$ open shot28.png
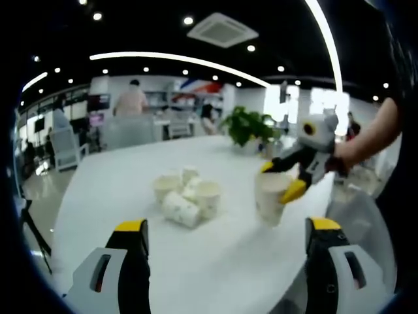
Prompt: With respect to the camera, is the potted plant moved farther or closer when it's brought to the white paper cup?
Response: Closer

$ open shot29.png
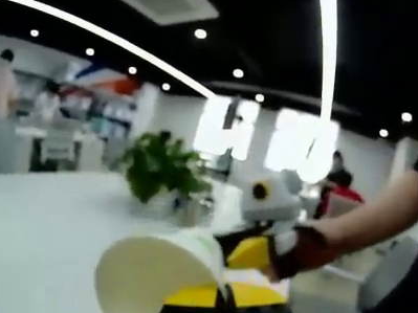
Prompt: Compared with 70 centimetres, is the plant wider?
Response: No

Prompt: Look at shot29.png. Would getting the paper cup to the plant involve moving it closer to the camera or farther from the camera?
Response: Farther

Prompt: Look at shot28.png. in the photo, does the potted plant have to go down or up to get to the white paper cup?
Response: Down

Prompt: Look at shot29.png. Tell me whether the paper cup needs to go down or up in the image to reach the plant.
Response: Up

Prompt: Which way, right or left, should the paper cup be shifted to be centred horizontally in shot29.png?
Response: Right

